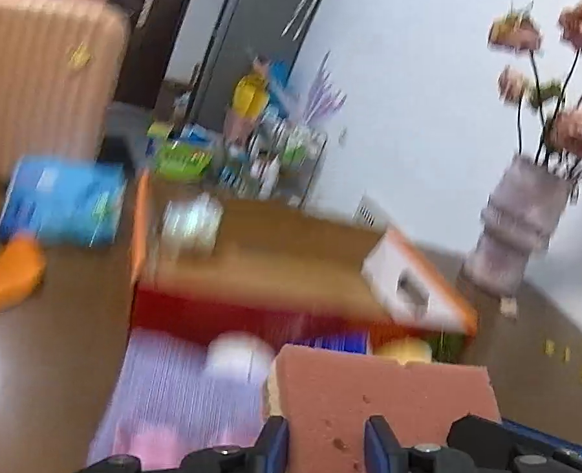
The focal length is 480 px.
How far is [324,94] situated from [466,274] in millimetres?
1782

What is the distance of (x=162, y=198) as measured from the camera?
20.75 inches

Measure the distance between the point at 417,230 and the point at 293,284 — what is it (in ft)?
3.200

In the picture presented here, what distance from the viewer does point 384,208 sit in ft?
5.451

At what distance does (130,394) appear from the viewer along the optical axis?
0.872 ft

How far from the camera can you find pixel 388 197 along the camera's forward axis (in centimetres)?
165.6

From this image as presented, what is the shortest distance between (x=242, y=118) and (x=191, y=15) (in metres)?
2.181

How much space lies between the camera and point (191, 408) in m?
0.265

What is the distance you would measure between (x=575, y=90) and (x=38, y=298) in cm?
108.9

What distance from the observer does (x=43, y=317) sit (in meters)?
0.359

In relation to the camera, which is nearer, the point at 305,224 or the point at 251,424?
the point at 251,424

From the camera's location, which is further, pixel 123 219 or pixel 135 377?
pixel 123 219

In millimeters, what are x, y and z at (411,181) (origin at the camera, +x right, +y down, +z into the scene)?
(388, -185, 1540)

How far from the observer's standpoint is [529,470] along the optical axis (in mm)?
81

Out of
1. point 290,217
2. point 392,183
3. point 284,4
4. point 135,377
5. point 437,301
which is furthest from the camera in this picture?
point 284,4

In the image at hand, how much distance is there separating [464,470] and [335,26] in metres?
2.712

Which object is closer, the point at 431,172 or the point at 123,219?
the point at 123,219

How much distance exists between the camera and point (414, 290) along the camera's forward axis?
55.9 centimetres

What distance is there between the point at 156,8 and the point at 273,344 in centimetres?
458.0

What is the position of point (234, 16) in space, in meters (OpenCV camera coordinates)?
(-0.373, -1.401, 2.838)

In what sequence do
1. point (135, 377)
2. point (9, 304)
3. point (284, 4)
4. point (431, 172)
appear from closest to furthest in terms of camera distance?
point (135, 377)
point (9, 304)
point (431, 172)
point (284, 4)

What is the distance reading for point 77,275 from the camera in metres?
0.428

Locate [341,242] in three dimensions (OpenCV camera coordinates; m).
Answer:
(0.062, 0.008, 0.604)
